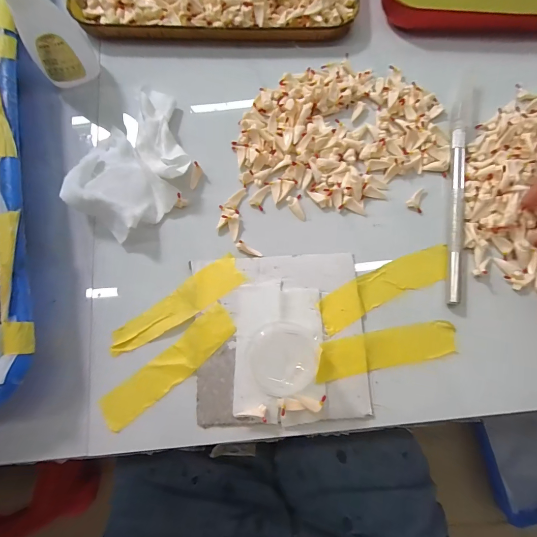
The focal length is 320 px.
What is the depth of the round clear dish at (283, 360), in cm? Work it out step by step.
Edges: (283, 322), (283, 398)
Actual span across the line of sight ≈ 4.1 cm
Span in pixels = 398 - 322 = 76 px
Depth = focal length × actual span / span in pixels = 320 × 4.1 / 76 = 17.3 cm
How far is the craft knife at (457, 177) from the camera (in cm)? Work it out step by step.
Edges: (463, 79), (450, 305)
Actual span across the line of sight ≈ 13.7 cm
Span in pixels = √((463 - 450)² + (305 - 79)²) = 226 px
Depth = focal length × actual span / span in pixels = 320 × 13.7 / 226 = 19.4 cm
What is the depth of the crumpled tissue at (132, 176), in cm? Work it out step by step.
Edges: (172, 97), (71, 207)
Actual span across the line of sight ≈ 9.1 cm
Span in pixels = √((172 - 71)² + (207 - 97)²) = 149 px
Depth = focal length × actual span / span in pixels = 320 × 9.1 / 149 = 19.5 cm
